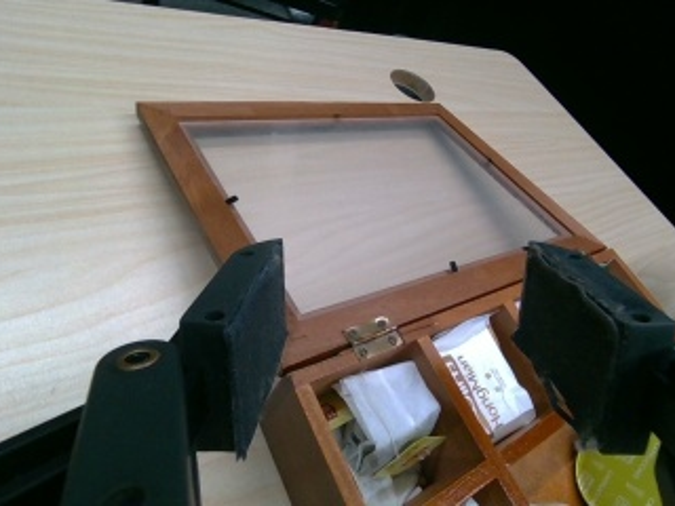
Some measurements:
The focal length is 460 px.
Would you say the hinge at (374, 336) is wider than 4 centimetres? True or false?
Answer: False
